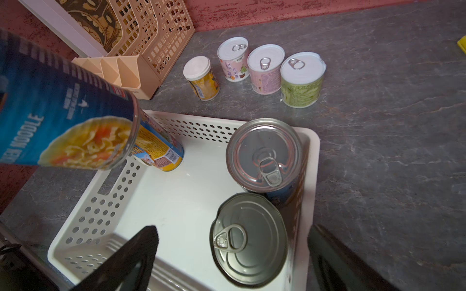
[INFO] remaining stroke from the fingertips to the silver-lidded can at (248, 238): 3.7cm
[INFO] side shift to align with the yellow can at (198, 73): 7.2cm to the left
[INFO] jaw tips to the yellow can at (198, 73) forward along the gripper's axis: 31.7cm
[INFO] planar end effector move to the green can at (303, 68): 13.0cm to the right, 6.8cm up
[INFO] horizontal and vertical fingertip correction for the silver-lidded can at (248, 238): 1.6cm to the right, 5.6cm down
[INFO] EE-frame vertical error the yellow can at (198, 73): 5.5cm up
